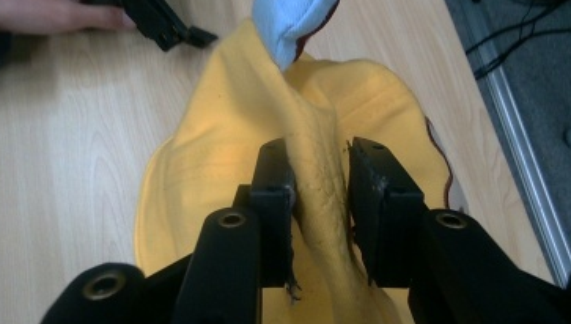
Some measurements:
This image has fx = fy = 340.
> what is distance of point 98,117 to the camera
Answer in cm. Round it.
Somewhere near 37 cm.
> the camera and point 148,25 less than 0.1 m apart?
No.
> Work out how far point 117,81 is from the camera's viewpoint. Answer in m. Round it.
The depth is 0.38 m.
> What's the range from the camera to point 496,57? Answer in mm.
Point 496,57 sits about 1185 mm away.
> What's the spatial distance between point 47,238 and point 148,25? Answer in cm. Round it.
The distance is about 23 cm.
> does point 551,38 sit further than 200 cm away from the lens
No.
